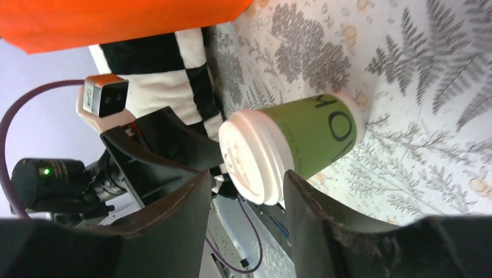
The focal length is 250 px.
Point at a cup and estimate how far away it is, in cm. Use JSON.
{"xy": [296, 135], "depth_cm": 19.7}
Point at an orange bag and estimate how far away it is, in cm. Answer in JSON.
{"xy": [45, 25], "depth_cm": 22.8}
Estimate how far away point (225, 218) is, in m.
0.99
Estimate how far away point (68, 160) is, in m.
0.29
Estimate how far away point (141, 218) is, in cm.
7.7
